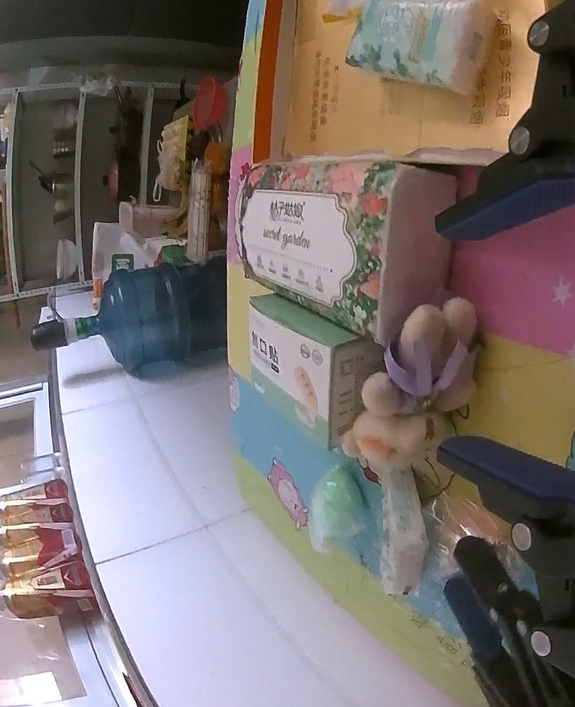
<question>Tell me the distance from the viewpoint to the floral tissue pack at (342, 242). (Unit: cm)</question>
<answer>17.5 cm</answer>
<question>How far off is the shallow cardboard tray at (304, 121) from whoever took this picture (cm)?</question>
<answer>26.0 cm</answer>
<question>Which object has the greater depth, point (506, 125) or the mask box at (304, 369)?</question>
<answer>the mask box at (304, 369)</answer>
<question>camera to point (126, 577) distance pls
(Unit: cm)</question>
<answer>44.5 cm</answer>
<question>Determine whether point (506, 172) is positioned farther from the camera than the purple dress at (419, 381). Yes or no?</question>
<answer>no</answer>
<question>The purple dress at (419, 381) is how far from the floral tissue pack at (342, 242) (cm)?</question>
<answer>7.3 cm</answer>
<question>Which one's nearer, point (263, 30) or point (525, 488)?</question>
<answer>point (525, 488)</answer>
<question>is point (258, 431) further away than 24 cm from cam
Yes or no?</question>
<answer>yes</answer>
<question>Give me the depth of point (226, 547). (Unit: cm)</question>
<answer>51.3 cm</answer>
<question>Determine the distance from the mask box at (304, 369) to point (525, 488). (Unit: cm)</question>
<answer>14.9 cm</answer>
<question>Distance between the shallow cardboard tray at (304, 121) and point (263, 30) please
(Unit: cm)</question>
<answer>9.2 cm</answer>
